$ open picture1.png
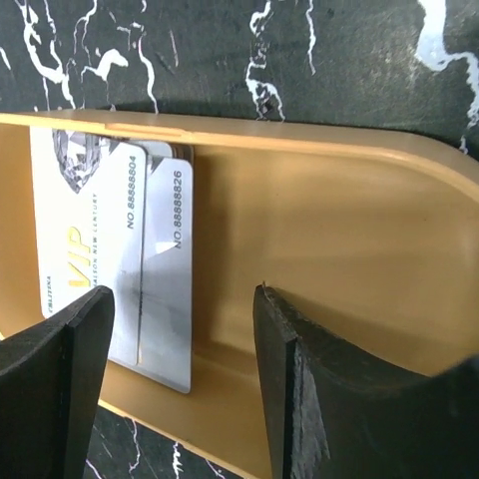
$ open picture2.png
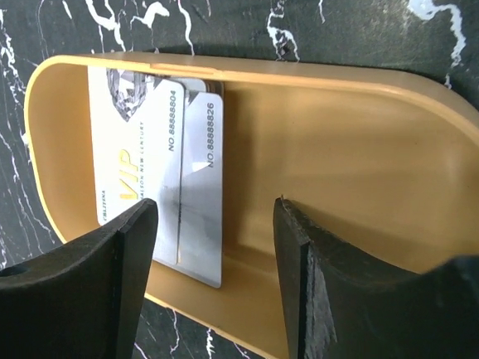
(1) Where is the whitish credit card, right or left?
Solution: left
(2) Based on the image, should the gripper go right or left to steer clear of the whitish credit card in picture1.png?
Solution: right
